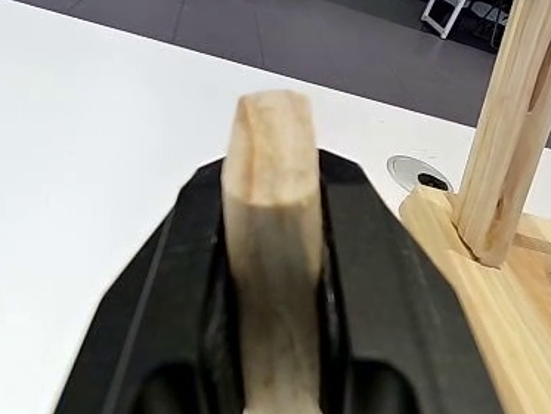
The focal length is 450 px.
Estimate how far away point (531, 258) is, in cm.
30.5
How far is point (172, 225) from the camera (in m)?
0.070
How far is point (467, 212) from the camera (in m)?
0.271
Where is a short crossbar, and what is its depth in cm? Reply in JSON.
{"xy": [276, 226], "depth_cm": 6.0}
